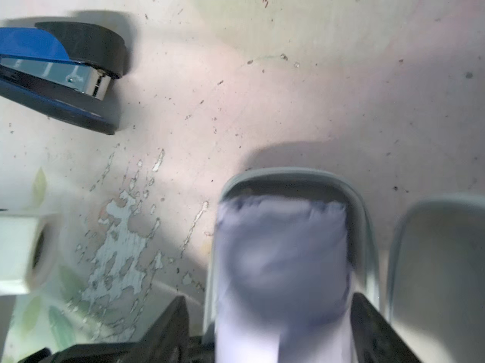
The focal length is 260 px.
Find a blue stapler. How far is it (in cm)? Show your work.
Location: (51, 66)
Endpoints: (23, 105), (49, 21)
Apparent size = √((49 - 23)² + (105 - 21)²) = 88 px
True size ≈ 5.5 cm
Depth = focal length · true size / apparent size = 260 · 5.5 / 88 = 16.2 cm
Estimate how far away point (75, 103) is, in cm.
17.4
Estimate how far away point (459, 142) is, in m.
0.126
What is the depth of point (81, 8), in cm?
20.3
